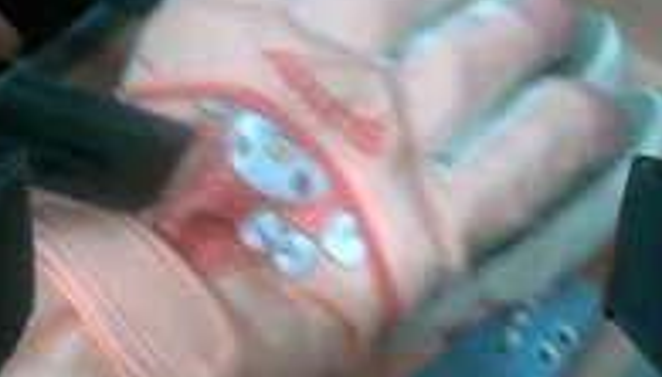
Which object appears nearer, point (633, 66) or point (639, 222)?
point (639, 222)

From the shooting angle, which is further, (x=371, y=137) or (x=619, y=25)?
(x=619, y=25)

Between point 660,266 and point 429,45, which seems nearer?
point 660,266

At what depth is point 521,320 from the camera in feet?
0.734

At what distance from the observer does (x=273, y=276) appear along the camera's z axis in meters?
0.160

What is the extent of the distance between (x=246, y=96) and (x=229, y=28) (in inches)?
0.72

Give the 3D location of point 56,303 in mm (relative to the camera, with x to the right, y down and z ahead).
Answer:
(-56, 23, 144)

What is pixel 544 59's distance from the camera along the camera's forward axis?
0.618ft

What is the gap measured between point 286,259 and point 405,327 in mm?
33

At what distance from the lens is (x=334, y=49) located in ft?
0.552

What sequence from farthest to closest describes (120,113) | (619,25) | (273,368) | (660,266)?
(619,25) > (273,368) > (120,113) > (660,266)

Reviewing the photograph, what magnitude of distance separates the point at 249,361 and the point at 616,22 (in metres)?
0.184

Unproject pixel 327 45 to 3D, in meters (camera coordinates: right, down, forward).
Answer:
(-0.001, -0.033, 0.168)

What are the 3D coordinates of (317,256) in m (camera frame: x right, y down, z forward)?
(-0.003, 0.014, 0.160)

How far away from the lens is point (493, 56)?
6.95 inches

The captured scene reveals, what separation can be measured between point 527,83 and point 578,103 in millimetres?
13

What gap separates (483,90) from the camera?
0.175 m

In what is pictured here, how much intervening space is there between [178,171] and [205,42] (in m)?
0.031

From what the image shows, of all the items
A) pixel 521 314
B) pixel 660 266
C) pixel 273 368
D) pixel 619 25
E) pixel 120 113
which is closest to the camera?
pixel 660 266

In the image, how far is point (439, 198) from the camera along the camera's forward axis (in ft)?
0.544

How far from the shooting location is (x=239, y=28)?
0.548 ft

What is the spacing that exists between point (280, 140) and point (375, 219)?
1.04 inches

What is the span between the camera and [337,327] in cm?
16.1
